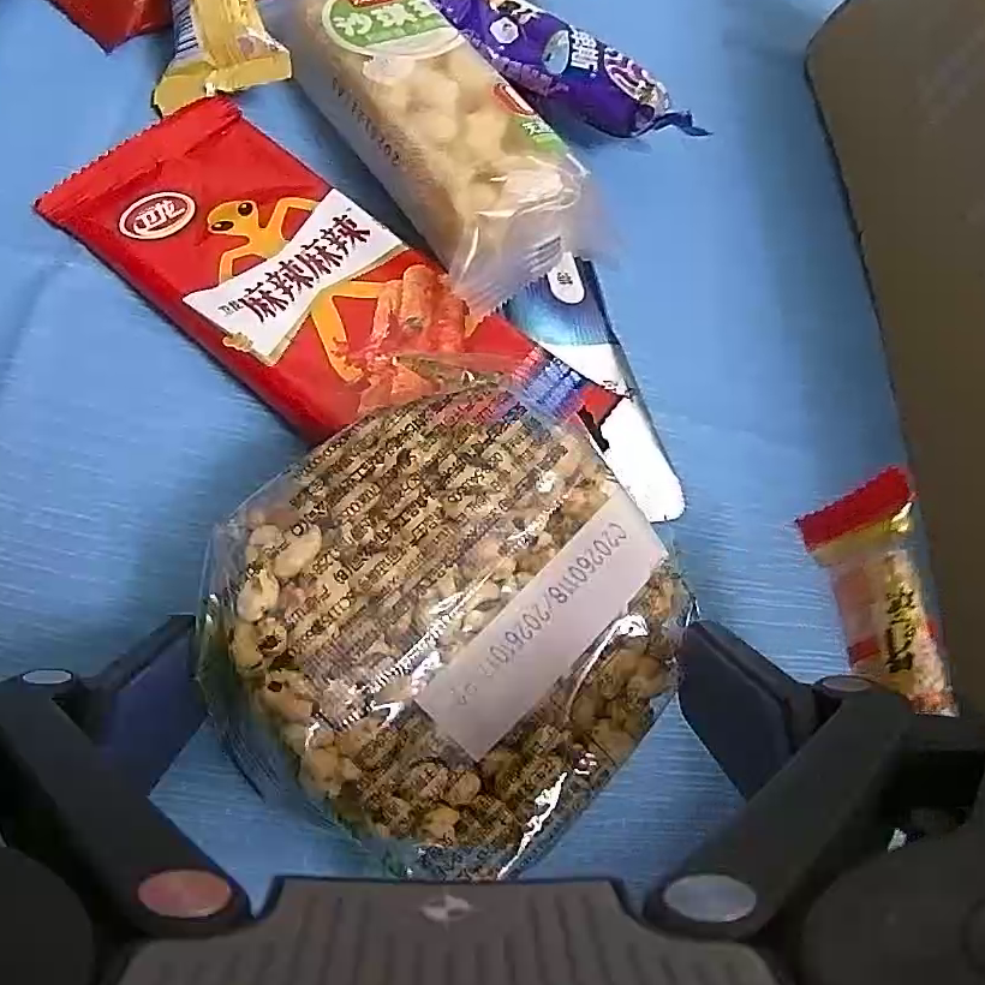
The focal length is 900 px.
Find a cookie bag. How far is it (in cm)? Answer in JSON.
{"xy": [440, 633], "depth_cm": 13.6}
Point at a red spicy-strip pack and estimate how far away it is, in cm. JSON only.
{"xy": [226, 232], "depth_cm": 21.1}
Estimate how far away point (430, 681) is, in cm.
13.4
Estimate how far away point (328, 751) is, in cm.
12.9
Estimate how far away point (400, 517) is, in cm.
14.2
